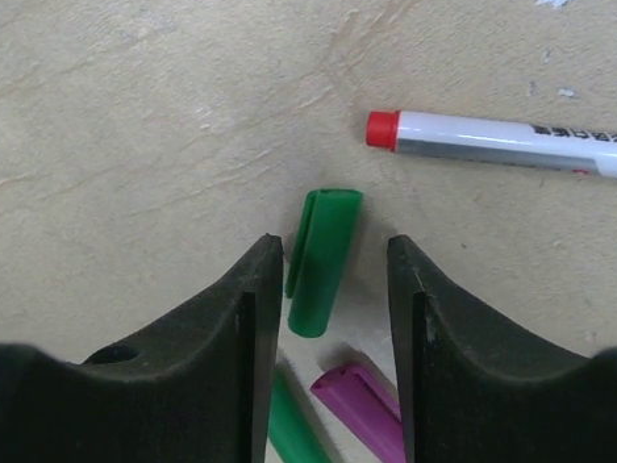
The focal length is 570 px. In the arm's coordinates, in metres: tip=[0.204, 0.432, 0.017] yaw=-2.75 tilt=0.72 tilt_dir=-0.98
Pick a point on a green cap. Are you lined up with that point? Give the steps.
Green cap: at (324, 261)
Where the gripper would land if lowered vertically: (333, 248)
Offset right in the picture ≈ -0.003 m
Offset up in the picture ≈ -0.004 m
Picture right, in the arm's axes = (cos(yaw), sin(yaw)) = (cos(-2.75), sin(-2.75)) = (-0.924, -0.382)
Picture up, in the arm's axes = (-sin(yaw), cos(yaw)) = (0.382, -0.924)
Move = offset right × picture right + offset up × picture up = -0.003 × (-0.924, -0.382) + (-0.004) × (0.382, -0.924) = (0.001, 0.005) m
Target = tip + move = (0.204, 0.432) + (0.001, 0.005) = (0.205, 0.437) m
Distance to move = √(0.001² + 0.005²) = 0.005 m
Lined up (within 0.02 m)? 0.005 < 0.02, so yes
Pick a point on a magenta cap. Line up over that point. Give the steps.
Magenta cap: at (363, 411)
Where the gripper would land if lowered vertically: (333, 248)
Offset right in the picture ≈ 0.007 m
Offset up in the picture ≈ -0.047 m
Picture right, in the arm's axes = (cos(yaw), sin(yaw)) = (cos(-2.75), sin(-2.75)) = (-0.924, -0.382)
Picture up, in the arm's axes = (-sin(yaw), cos(yaw)) = (0.382, -0.924)
Move = offset right × picture right + offset up × picture up = 0.007 × (-0.924, -0.382) + (-0.047) × (0.382, -0.924) = (-0.024, 0.041) m
Target = tip + move = (0.204, 0.432) + (-0.024, 0.041) = (0.180, 0.473) m
Distance to move = √((-0.024)² + 0.041²) = 0.048 m
Already lined up (within 0.02 m)? 0.048 ≥ 0.02, so no
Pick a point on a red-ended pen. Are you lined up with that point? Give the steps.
Red-ended pen: at (613, 155)
Where the gripper would land if lowered vertically: (333, 248)
Offset right in the picture ≈ 0.067 m
Offset up in the picture ≈ 0.025 m
Picture right, in the arm's axes = (cos(yaw), sin(yaw)) = (cos(-2.75), sin(-2.75)) = (-0.924, -0.382)
Picture up, in the arm's axes = (-sin(yaw), cos(yaw)) = (0.382, -0.924)
Move = offset right × picture right + offset up × picture up = 0.067 × (-0.924, -0.382) + 0.025 × (0.382, -0.924) = (-0.052, -0.049) m
Target = tip + move = (0.204, 0.432) + (-0.052, -0.049) = (0.152, 0.383) m
Distance to move = √((-0.052)² + (-0.049)²) = 0.071 m
Lined up (within 0.02 m)? 0.071 ≥ 0.02, so no
